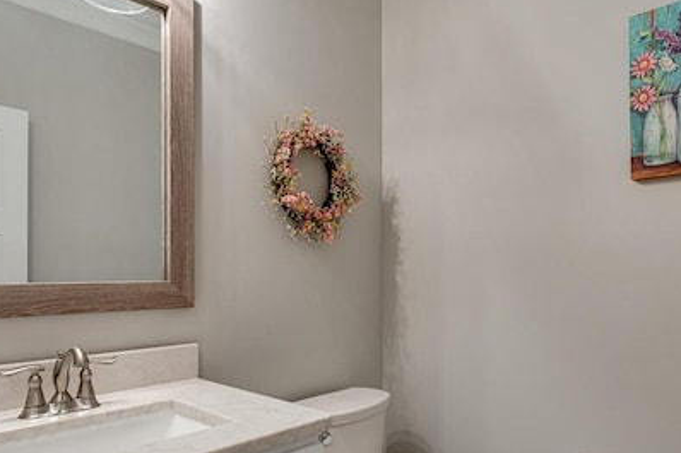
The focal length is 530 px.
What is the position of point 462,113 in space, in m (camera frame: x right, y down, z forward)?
(0.44, -0.40, 1.99)

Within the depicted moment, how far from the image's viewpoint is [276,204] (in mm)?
1795

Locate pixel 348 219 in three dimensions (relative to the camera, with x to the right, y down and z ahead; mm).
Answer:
(29, -21, 2074)

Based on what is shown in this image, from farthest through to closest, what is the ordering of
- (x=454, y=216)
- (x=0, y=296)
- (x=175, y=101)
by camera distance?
(x=454, y=216)
(x=175, y=101)
(x=0, y=296)

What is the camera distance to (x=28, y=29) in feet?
4.33

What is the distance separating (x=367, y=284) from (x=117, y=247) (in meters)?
1.02

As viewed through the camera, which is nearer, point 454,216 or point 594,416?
point 594,416

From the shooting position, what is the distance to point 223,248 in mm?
1650

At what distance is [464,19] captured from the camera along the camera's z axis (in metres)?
2.00

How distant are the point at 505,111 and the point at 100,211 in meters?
1.33

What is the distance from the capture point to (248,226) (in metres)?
1.73

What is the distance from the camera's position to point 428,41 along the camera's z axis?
2.12 meters

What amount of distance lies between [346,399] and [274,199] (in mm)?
720

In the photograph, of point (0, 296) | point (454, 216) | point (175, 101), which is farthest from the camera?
point (454, 216)

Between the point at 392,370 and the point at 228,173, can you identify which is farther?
the point at 392,370

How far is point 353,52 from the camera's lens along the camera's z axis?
2.15m

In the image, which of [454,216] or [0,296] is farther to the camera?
[454,216]

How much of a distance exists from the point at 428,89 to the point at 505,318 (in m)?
0.92

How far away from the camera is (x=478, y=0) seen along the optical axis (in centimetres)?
197

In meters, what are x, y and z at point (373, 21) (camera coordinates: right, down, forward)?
(0.13, -0.83, 2.26)

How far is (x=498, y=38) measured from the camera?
190 centimetres

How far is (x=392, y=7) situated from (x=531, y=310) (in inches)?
52.9

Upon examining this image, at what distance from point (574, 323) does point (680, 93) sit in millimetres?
712
